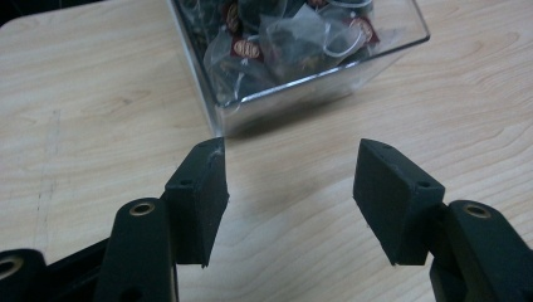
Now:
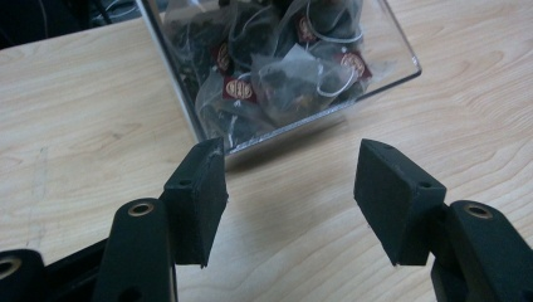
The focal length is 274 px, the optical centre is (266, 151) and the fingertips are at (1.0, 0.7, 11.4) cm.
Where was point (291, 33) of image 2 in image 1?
out of view
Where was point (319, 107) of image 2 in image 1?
[325, 67]
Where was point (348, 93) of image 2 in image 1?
[355, 58]
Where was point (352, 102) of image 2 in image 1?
[357, 63]
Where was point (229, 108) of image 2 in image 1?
[236, 65]
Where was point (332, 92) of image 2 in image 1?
[338, 52]
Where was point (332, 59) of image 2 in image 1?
[340, 22]
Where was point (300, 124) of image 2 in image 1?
[305, 80]
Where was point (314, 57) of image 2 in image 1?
[322, 17]
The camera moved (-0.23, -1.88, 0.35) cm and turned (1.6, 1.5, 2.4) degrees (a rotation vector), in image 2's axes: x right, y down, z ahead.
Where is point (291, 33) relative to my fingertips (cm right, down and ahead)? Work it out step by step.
Match in image 1: out of view, so can't triangulate
Depth by eye ≈ 15.9 cm
Right of the camera = (x − centre x) × depth ÷ focal length = (291 − 266) × 15.9 ÷ 274 = 1.5 cm
Down from the camera = (y − centre y) × depth ÷ focal length = (33 − 151) × 15.9 ÷ 274 = -6.8 cm
Offset = (right, down, depth) − fingertips = (1.5, -6.8, 15.9) − (1.0, 0.7, 11.4) = (0.5, -7.5, 4.5) cm
If I closed now, would that point be between the fingertips? no
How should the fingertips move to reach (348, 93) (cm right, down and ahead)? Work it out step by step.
Match in image 1: (355, 58)
Lens distortion: small
With the camera's turn undone = (355, 58) rotated by (-1.6, -1.5, -2.4) degrees = (343, 64)
Shift in y = 64 − 93 = -29 px
Pixels from centre = 64 − 151 = -87 px
Depth = (focal length × move down − pixels from centre × move ahead) ÷ shift = (274 × (-1.88) − (-87) × 0.35) ÷ (-29) = (-515.12 − (-30.45)) ÷ (-29) = -484.67 ÷ (-29) = 16.7 cm
Right of the camera = (x − centre x) × depth ÷ focal length = (348 − 266) × 16.7 ÷ 274 = 5.0 cm
Down from the camera = (y − centre y) × depth ÷ focal length = (93 − 151) × 16.7 ÷ 274 = -3.5 cm
Offset = (right, down, depth) − fingertips = (5.0, -3.5, 16.7) − (1.0, 0.7, 11.4) = (4.0, -4.2, 5.3) cm
If I closed now, would that point be between the fingertips? no
